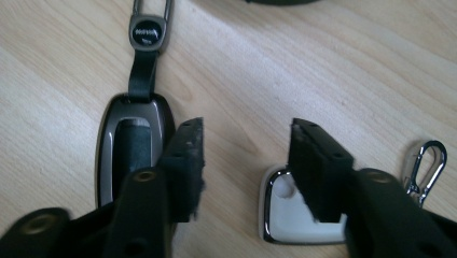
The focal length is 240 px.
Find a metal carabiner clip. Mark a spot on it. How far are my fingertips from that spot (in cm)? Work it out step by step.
Where the fingertips would meet: pixel (246, 142), depth ≈ 11.2 cm
Metal carabiner clip: pixel (417, 190), depth ≈ 13.6 cm
Forward = object depth - fingertip depth = 13.6 - 11.2 = 2.4 cm
Right of the fingertips ≈ 10.2 cm
Down from the fingertips ≈ 3.0 cm
Distance = √(forward² + right² + down²) = √(2.4² + 10.2² + 3.0²) = 10.9 cm
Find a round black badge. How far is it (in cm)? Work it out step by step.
Pixel: (147, 33)
Edge pixels: (133, 33), (161, 33)
Size in pixels = 161 - 133 = 28 px
True size ≈ 1.5 cm
Depth = focal length · true size / size in pixels = 240 · 1.5 / 28 = 12.9 cm
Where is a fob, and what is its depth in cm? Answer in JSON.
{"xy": [289, 227], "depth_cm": 12.5}
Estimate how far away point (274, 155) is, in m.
0.135
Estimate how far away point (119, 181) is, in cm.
11.8
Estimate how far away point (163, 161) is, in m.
0.072
